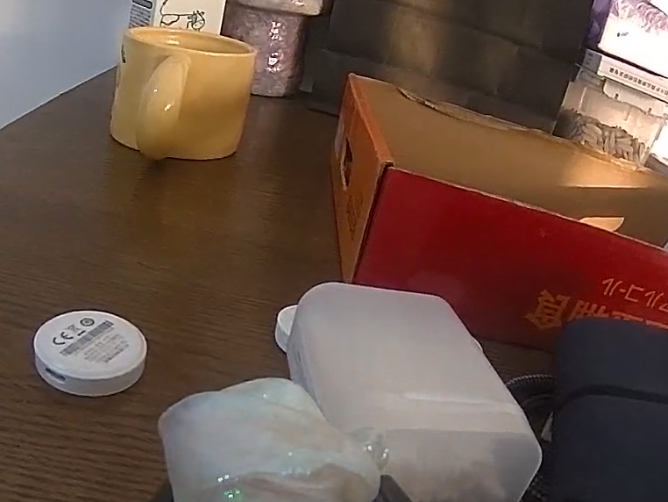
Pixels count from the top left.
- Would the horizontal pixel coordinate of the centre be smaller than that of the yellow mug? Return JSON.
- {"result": "no"}
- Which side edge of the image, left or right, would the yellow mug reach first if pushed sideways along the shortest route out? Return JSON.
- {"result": "left"}
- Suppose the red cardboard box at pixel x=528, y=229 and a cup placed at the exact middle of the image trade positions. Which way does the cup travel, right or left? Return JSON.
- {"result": "right"}
